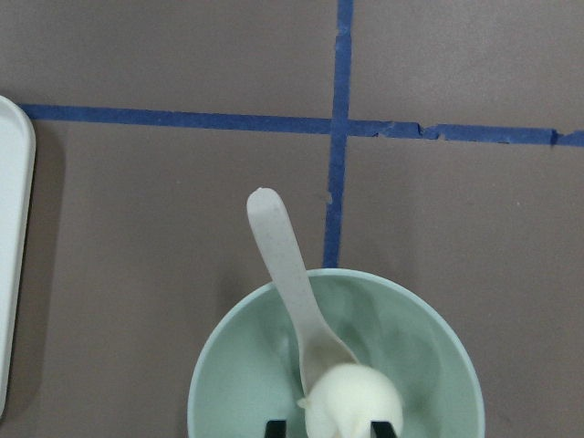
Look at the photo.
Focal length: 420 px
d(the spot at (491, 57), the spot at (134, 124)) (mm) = 224
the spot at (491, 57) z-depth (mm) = 254
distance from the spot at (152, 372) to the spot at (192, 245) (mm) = 81
